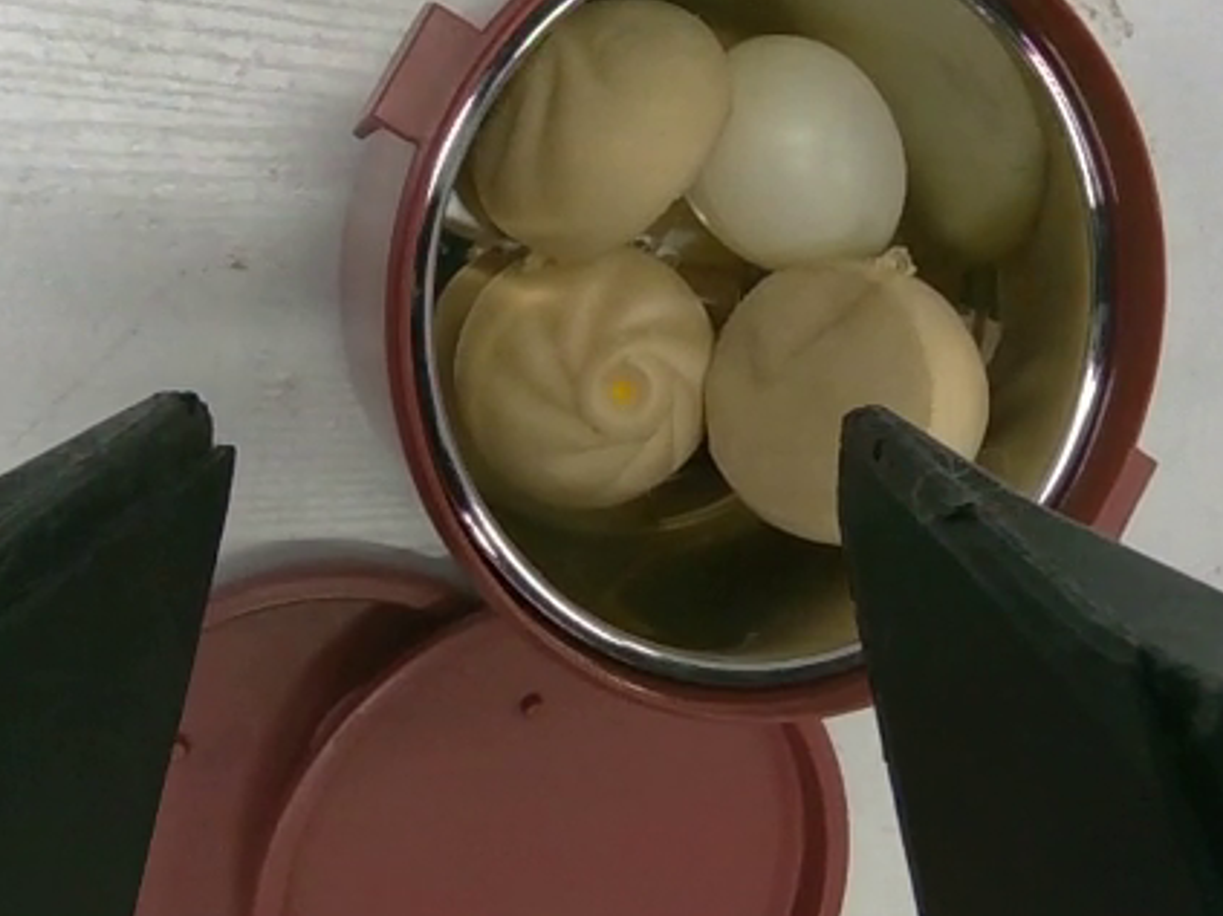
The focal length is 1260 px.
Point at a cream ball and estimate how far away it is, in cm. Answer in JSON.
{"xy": [602, 128], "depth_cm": 23.6}
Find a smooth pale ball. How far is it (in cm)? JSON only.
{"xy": [799, 192], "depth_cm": 26.2}
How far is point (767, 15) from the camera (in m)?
0.257
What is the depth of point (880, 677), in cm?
12.8
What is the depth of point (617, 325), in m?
0.259
